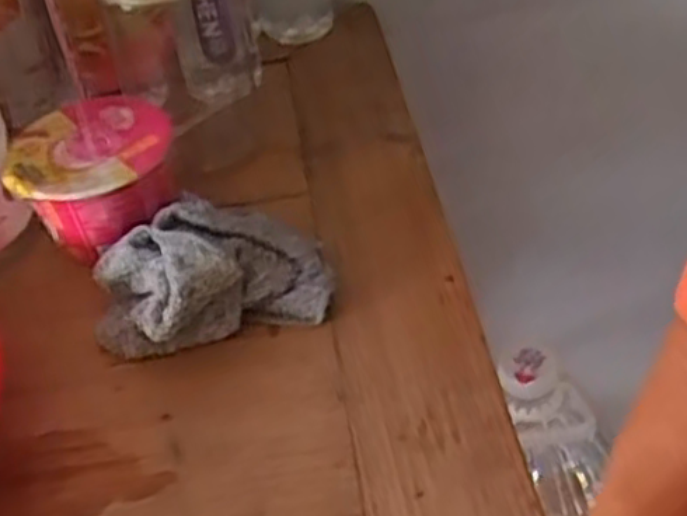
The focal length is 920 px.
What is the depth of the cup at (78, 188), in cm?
57.8
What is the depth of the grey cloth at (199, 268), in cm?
52.7
